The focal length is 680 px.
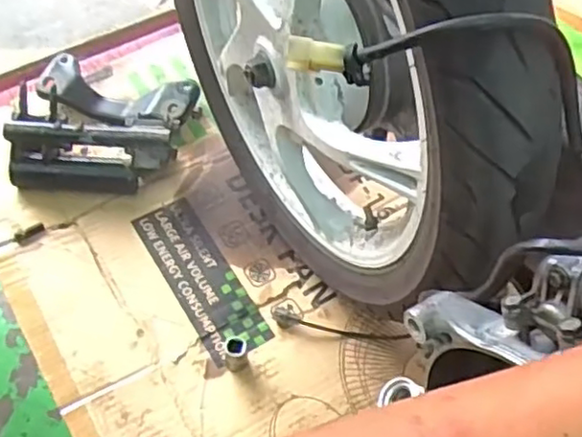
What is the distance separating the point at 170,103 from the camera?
2.750 feet

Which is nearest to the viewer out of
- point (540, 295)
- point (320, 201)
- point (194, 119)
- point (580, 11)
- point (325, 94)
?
point (540, 295)

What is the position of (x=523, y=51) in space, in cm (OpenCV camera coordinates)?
(12.0, -8.6, 36.0)

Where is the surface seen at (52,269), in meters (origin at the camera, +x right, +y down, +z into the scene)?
(-0.261, 0.056, 0.729)

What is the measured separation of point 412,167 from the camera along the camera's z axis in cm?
47.1

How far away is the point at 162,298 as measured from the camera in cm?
72.7

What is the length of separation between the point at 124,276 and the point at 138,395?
140 millimetres

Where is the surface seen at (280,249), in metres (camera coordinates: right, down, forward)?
(-0.013, 0.036, 0.774)

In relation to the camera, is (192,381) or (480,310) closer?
(480,310)

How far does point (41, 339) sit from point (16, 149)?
228mm

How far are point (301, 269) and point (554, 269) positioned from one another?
44.0cm

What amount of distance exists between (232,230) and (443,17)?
459 millimetres

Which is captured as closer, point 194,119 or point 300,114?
point 300,114

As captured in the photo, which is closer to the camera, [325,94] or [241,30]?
[325,94]

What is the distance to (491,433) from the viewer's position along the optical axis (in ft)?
0.707

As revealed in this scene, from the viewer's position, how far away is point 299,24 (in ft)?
1.614

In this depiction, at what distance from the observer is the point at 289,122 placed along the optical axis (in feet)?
1.909

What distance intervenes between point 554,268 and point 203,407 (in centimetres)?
42.9

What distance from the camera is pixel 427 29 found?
35.8cm

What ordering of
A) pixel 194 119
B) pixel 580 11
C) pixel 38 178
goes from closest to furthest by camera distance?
1. pixel 38 178
2. pixel 194 119
3. pixel 580 11

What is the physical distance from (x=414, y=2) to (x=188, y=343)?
44.9 cm

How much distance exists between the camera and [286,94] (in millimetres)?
565

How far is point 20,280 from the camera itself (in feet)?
2.362
